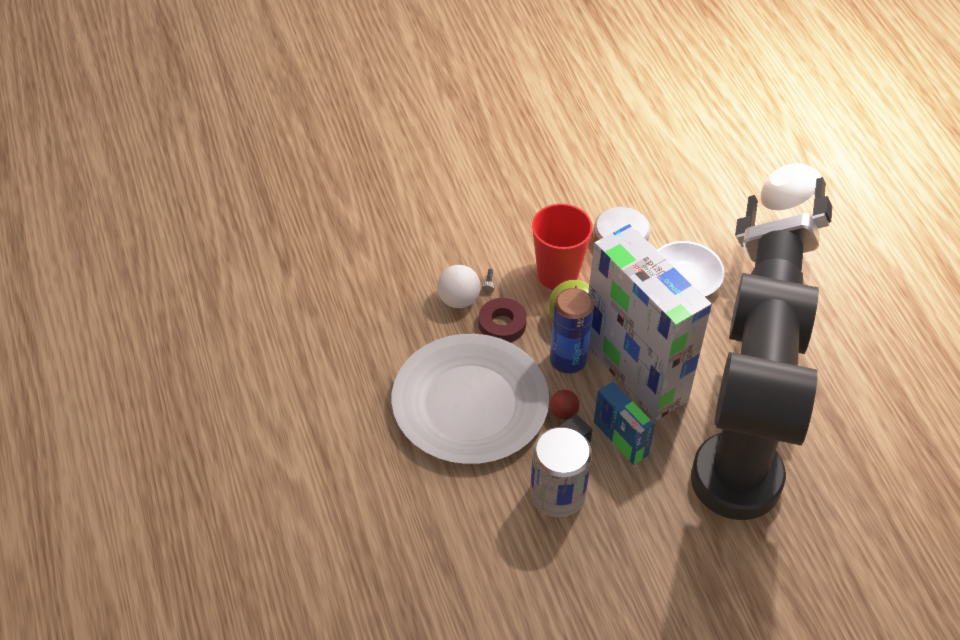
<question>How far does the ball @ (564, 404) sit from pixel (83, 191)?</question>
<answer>0.85 meters</answer>
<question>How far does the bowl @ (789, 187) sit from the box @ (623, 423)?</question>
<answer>0.46 meters</answer>
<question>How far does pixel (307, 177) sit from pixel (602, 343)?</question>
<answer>0.57 meters</answer>
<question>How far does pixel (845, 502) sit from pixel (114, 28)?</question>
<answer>1.47 meters</answer>
